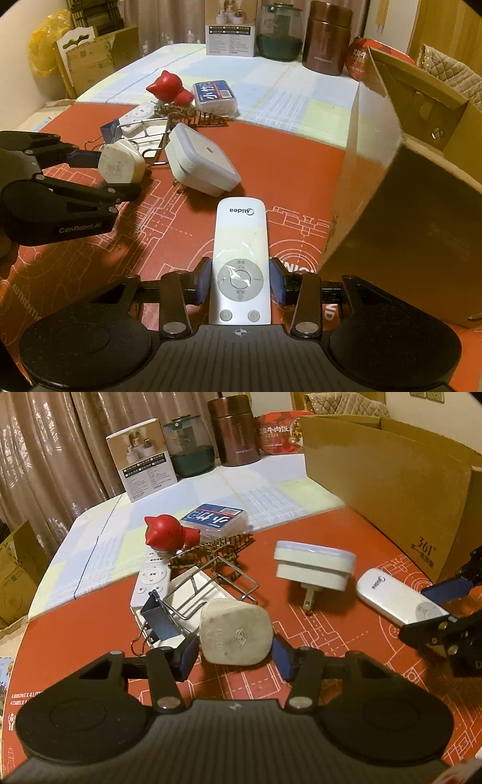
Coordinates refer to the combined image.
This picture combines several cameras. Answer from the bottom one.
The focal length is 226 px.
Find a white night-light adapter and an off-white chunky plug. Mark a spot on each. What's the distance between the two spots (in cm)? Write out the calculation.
White night-light adapter: at (313, 566), depth ~ 15.5 cm
Off-white chunky plug: at (237, 630), depth ~ 14.0 cm
Gap across the image ~ 6.9 cm
Depth gap = 15.5 - 14.0 = 1.5 cm
Straight-line distance = sqrt(gap across the image**2 + depth gap**2) = sqrt(6.9**2 + 1.5**2) = 7.1 cm
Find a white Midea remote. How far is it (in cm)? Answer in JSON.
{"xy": [388, 594], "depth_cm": 16.1}
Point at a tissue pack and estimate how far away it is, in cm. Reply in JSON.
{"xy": [215, 519], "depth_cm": 27.2}
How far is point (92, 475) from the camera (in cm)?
110.7
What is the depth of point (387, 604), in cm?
15.6
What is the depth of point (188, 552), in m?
0.252
